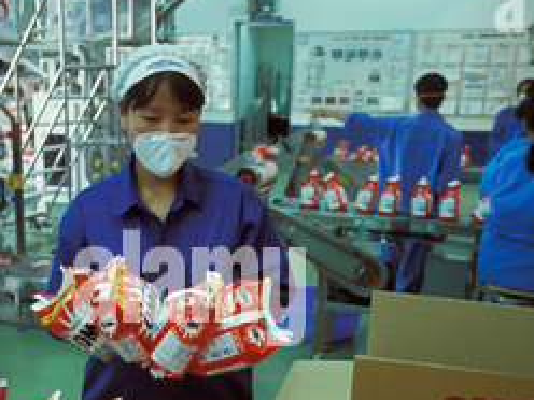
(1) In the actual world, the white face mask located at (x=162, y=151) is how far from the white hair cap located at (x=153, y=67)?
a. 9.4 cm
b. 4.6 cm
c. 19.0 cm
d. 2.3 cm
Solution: c. 19.0 cm
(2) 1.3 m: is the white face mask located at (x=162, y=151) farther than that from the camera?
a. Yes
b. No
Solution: a. Yes
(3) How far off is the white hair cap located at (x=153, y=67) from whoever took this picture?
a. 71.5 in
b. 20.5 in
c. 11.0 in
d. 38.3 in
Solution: a. 71.5 in
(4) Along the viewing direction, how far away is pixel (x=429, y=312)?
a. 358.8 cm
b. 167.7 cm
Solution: b. 167.7 cm
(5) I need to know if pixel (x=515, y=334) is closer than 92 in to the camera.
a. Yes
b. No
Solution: a. Yes
